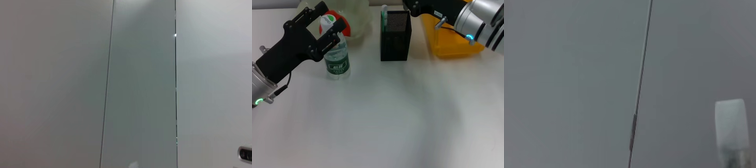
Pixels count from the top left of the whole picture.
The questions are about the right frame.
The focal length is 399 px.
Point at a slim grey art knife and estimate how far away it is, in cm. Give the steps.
Pixel: (732, 151)
Endpoints: (720, 158), (749, 156)
Span in pixels = √((749 - 720)² + (158 - 156)²) = 29 px
Physical span ≈ 3.0 cm
Distance = focal length × physical span / span in pixels = 399 × 3.0 / 29 = 41.3 cm
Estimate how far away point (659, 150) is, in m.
0.478
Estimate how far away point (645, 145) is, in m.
0.493
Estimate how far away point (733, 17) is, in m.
0.426
